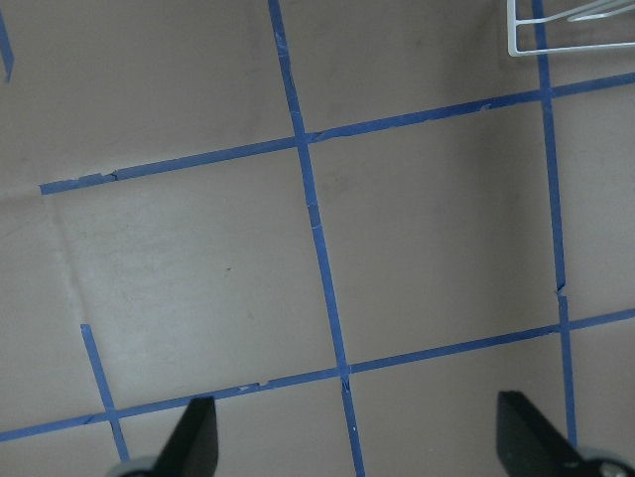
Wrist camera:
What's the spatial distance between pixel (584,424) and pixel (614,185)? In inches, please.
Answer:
10.5 inches
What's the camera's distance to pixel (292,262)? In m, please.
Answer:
0.462 meters
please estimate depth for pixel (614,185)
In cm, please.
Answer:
46.2 centimeters
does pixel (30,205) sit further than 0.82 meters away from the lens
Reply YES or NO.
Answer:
NO
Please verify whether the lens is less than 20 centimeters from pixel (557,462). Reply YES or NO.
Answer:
YES
